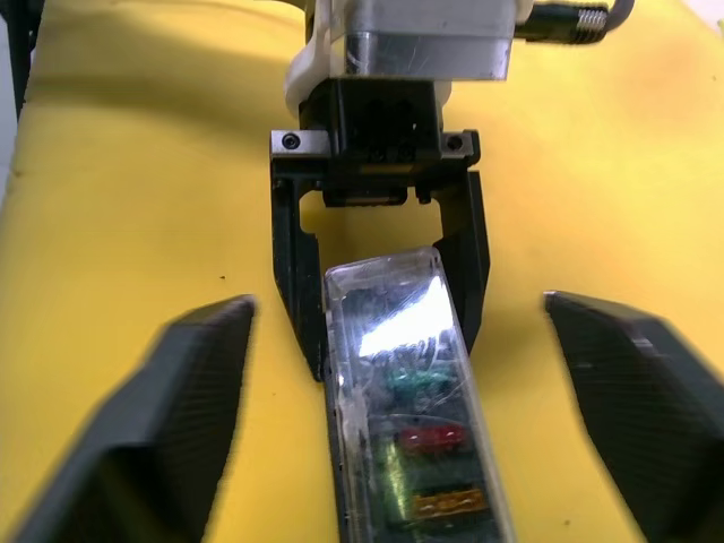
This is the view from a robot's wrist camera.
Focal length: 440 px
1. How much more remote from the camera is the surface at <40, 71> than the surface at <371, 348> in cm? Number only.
8.0
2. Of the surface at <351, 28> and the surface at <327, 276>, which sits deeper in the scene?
surface at <327, 276>
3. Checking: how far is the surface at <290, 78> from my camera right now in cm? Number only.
16.2
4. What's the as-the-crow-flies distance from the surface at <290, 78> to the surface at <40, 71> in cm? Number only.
13.6
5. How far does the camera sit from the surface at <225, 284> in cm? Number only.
17.0
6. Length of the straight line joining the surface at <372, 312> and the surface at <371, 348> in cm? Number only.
1.1
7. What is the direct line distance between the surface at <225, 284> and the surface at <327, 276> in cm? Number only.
5.2
